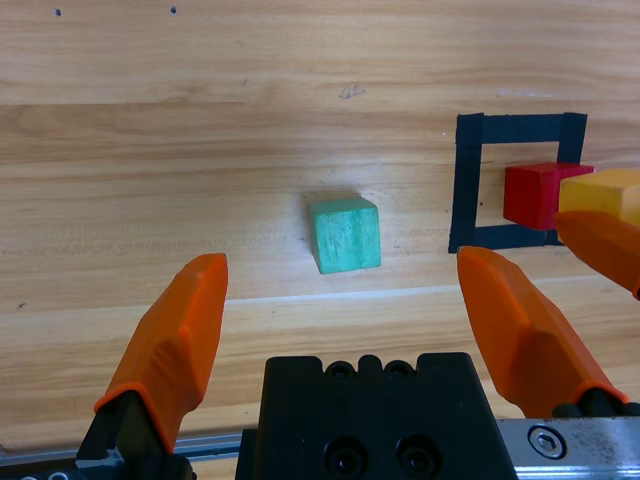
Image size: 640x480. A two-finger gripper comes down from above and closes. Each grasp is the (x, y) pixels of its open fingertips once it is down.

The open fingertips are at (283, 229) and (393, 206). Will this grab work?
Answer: Yes

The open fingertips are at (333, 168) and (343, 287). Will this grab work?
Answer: Yes

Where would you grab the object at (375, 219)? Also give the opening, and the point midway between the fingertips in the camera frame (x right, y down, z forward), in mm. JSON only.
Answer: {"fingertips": [[296, 235], [383, 224]], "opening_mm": 63, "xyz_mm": [15, -9, 279]}

